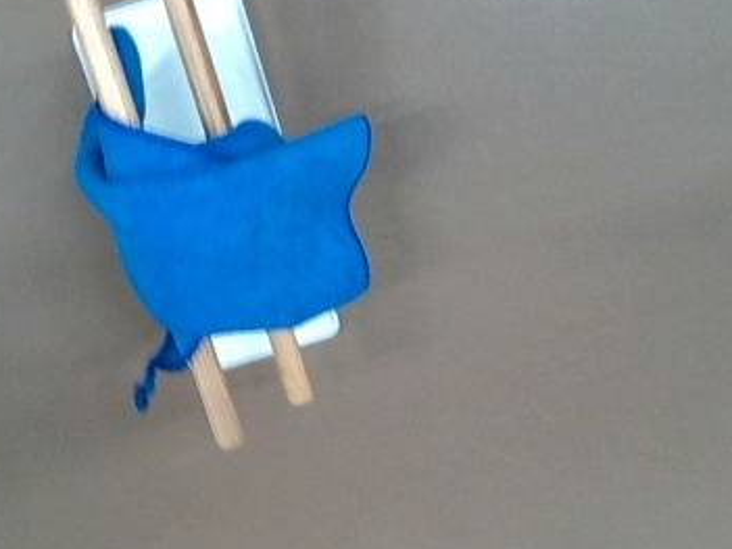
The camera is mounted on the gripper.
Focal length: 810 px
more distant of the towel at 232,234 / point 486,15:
point 486,15
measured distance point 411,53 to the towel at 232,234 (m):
0.192
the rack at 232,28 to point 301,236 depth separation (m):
0.070
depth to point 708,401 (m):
0.599
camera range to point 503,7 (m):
0.516
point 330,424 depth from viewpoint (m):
0.567
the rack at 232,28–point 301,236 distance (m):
0.157
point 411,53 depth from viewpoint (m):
0.515
